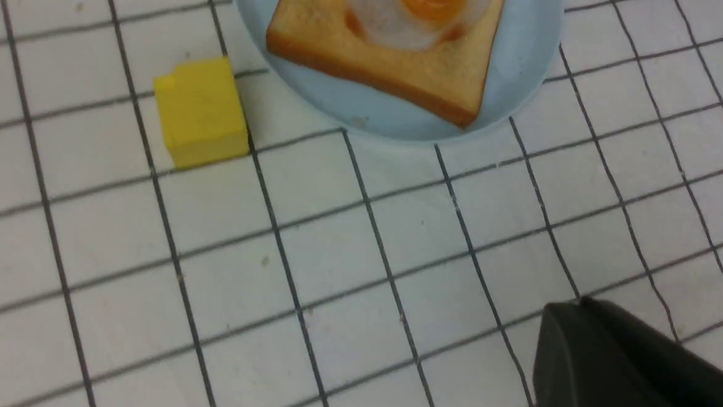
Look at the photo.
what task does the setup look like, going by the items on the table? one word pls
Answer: Cooking
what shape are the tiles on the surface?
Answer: The tiles are square.
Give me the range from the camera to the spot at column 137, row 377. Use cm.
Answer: It's 24.6 cm away.
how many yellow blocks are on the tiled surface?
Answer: There is one yellow block.
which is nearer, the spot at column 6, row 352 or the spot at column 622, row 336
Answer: The spot at column 622, row 336 is nearer.
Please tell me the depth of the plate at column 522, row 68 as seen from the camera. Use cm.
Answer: Around 32.5 cm.
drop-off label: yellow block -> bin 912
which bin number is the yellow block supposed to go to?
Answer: It should go to bin 912.
